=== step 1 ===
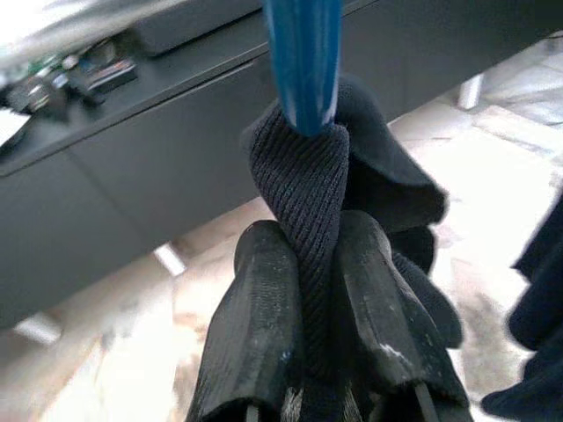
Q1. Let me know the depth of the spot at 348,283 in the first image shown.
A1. ~6.5 cm.

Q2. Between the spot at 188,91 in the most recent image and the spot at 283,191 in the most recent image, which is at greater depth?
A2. The spot at 188,91 in the most recent image.

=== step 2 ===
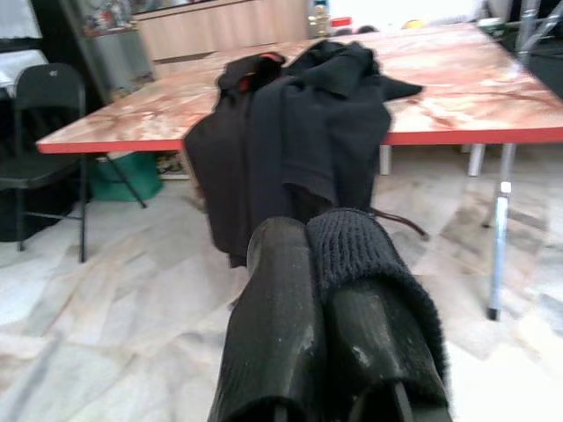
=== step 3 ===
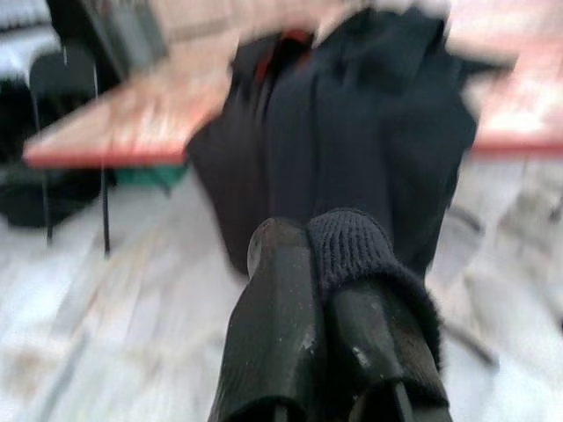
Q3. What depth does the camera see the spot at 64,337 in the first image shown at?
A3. ~98.2 cm.

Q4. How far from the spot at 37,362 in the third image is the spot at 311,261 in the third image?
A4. ~136.9 cm.

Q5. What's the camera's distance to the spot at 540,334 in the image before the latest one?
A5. ~95.6 cm.

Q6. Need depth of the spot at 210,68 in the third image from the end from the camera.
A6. ~61.6 cm.

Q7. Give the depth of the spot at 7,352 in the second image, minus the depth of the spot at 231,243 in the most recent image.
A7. 71.9 cm.

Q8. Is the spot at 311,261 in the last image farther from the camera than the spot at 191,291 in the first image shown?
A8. No.

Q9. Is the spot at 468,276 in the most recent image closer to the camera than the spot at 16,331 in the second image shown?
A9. Yes.

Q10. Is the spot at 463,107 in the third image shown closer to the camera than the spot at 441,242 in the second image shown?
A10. Yes.

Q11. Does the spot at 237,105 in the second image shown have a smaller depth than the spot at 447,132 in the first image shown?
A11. Yes.

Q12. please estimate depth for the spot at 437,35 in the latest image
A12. ~34.7 cm.

